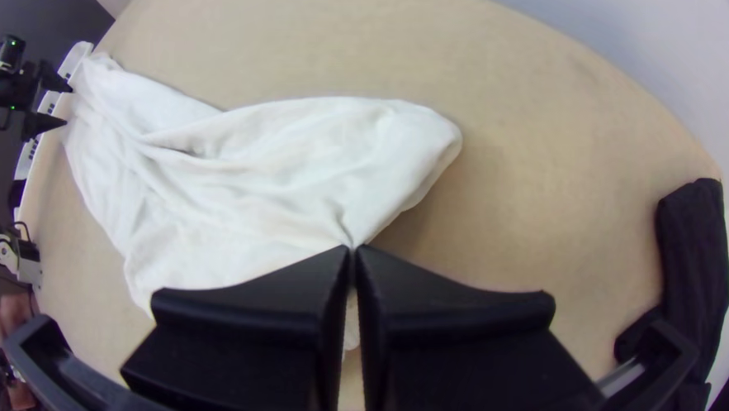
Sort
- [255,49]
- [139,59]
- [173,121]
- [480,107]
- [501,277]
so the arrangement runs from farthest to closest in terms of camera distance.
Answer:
[139,59] > [255,49] > [173,121] > [480,107] > [501,277]

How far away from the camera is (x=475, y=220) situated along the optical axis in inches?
7.12

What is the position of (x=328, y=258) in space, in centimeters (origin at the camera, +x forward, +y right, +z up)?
(8.6, -1.1, -1.6)

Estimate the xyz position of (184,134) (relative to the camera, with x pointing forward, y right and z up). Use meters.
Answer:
(0.199, -0.152, 0.057)

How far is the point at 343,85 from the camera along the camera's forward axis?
21.6 centimetres

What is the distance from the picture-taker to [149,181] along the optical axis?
0.20 m

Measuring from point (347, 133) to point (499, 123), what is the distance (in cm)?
11.5

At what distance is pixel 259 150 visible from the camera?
0.620ft

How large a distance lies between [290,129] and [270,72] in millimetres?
89

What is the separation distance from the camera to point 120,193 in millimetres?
214

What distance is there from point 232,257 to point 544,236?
21.6cm

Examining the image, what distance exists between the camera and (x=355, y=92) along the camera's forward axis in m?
0.21

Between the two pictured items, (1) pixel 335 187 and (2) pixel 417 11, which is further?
(2) pixel 417 11

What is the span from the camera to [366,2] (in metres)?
0.24

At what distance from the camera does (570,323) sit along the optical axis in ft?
0.50

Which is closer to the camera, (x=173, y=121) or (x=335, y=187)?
(x=335, y=187)

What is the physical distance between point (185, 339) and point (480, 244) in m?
0.18

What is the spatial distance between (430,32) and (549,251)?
20.8 centimetres

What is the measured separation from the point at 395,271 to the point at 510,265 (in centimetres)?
13.6

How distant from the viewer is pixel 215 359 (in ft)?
0.11

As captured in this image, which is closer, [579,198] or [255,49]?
[579,198]

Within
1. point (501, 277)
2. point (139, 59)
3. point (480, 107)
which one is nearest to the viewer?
point (501, 277)

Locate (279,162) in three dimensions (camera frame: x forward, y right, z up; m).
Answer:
(0.182, -0.057, 0.028)
